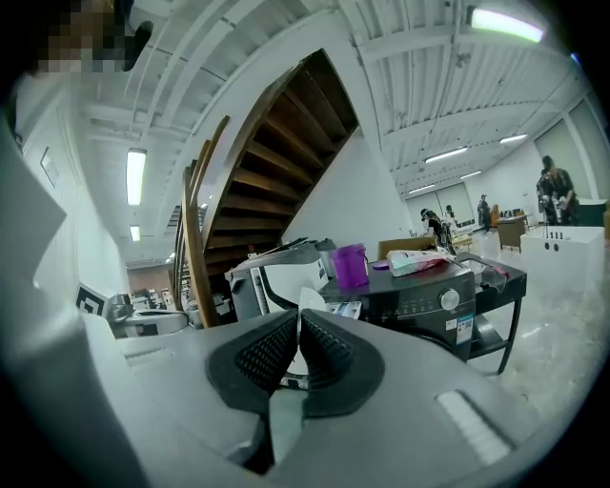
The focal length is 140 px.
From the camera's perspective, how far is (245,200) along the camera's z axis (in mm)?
1476

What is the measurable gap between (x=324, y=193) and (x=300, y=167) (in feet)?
1.606

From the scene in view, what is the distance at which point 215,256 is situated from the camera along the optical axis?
1645mm

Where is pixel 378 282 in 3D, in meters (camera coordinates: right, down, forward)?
(0.303, 0.171, 0.523)

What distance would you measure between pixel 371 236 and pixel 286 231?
50.30 inches

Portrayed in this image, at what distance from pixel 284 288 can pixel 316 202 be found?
150.3 centimetres

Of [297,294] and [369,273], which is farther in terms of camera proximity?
[297,294]

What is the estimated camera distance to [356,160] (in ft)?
5.754

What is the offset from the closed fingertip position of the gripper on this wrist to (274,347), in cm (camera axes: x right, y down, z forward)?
(-1.0, 1.2, -3.3)

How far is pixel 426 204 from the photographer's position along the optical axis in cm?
392.1

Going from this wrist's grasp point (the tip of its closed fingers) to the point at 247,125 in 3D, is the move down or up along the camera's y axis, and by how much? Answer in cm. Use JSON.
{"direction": "up", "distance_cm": 95.6}

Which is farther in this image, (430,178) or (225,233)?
(430,178)

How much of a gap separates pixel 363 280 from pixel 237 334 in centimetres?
59.1

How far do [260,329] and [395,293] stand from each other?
0.474 meters

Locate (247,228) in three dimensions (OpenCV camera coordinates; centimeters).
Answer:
(-68.8, -14.3, 171.5)

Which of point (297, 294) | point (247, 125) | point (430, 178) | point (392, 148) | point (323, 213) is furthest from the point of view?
point (430, 178)

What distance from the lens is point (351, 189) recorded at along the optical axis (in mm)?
1832

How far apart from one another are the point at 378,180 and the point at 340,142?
2.409ft

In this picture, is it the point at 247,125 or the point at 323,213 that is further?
the point at 323,213

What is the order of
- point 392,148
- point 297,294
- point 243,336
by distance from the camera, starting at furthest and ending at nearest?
point 392,148 → point 297,294 → point 243,336

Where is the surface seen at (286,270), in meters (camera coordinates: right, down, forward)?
(-0.097, 0.179, 0.831)

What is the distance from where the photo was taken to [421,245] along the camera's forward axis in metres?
1.122

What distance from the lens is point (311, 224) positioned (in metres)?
2.114

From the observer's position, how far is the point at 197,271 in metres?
1.299

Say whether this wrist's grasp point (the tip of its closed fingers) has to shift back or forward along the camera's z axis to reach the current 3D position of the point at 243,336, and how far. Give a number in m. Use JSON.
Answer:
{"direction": "back", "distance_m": 0.044}

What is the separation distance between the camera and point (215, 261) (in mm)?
1641

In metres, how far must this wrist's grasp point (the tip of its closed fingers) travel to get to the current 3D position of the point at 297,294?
0.754
